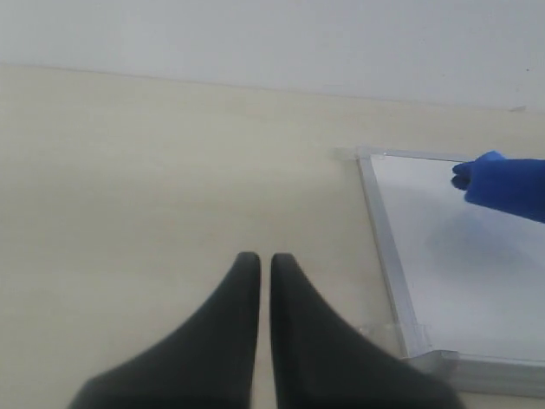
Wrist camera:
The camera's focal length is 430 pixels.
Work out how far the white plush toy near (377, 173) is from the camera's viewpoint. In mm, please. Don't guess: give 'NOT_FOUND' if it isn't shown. NOT_FOUND
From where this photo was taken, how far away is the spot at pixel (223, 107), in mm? around 595 millimeters
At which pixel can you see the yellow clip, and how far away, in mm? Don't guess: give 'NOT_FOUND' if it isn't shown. NOT_FOUND
